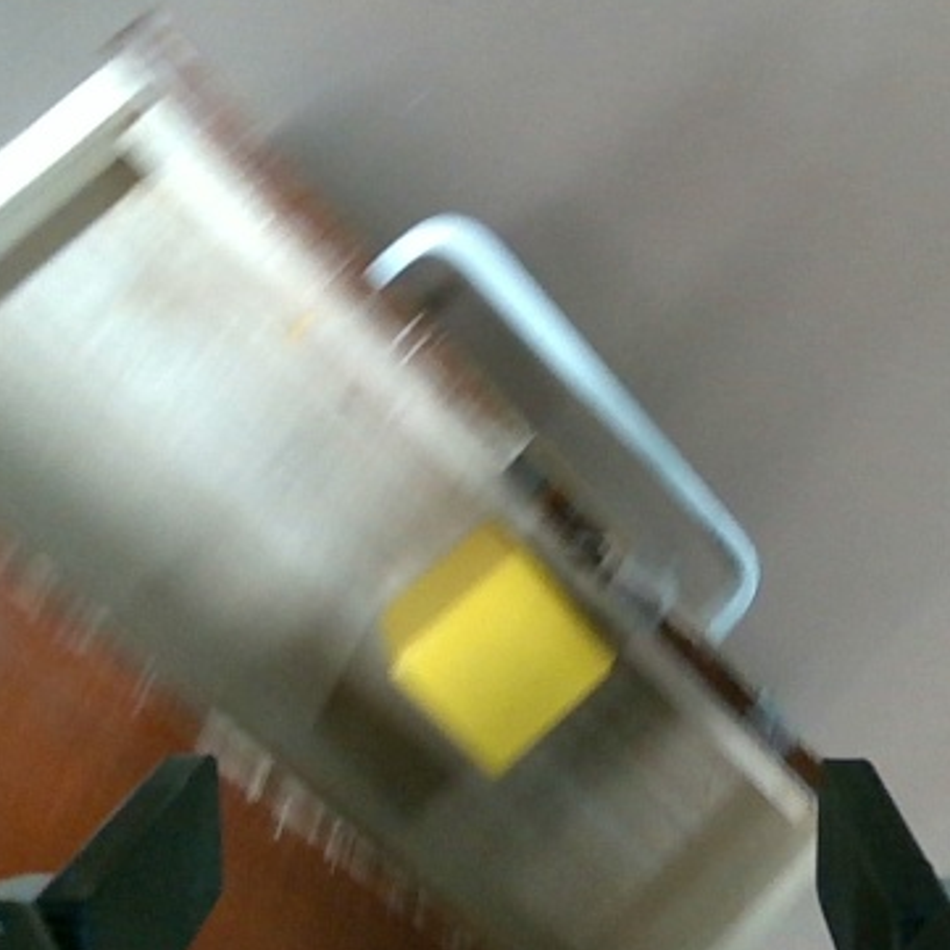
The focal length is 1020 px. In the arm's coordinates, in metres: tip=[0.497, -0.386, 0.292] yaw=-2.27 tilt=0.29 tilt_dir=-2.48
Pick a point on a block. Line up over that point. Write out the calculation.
Block: pixel (498, 653)
Where the gripper would land: (406, 523)
Gap right in the image: about 0.021 m
Gap up in the image: about -0.031 m
Image right, in the arm's axes = (cos(yaw), sin(yaw)) = (cos(-2.27), sin(-2.27)) = (-0.644, -0.765)
Image up, in the arm's axes = (-sin(yaw), cos(yaw)) = (0.765, -0.644)
Move = gap right * image right + gap up * image up = 0.021 * (-0.644, -0.765) + (-0.031) * (0.765, -0.644) = (-0.037, 0.004) m
New position = tip + move = (0.497, -0.386) + (-0.037, 0.004) = (0.460, -0.382) m
Length of the move = sqrt((-0.037)^2 + 0.004^2) = 0.037 m
Lined up already (within 0.02 m)? 0.037 >= 0.02, so no
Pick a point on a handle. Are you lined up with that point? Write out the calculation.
Handle: pixel (582, 396)
Where the gripper would land: (406, 523)
Gap right in the image: about 0.097 m
Gap up in the image: about 0.017 m
Image right, in the arm's axes = (cos(yaw), sin(yaw)) = (cos(-2.27), sin(-2.27)) = (-0.644, -0.765)
Image up, in the arm's axes = (-sin(yaw), cos(yaw)) = (0.765, -0.644)
Move = gap right * image right + gap up * image up = 0.097 * (-0.644, -0.765) + 0.017 * (0.765, -0.644) = (-0.049, -0.085) m
New position = tip + move = (0.497, -0.386) + (-0.049, -0.085) = (0.448, -0.471) m
Length of the move = sqrt((-0.049)^2 + (-0.085)^2) = 0.098 m
Lined up (within 0.02 m)? 0.098 >= 0.02, so no
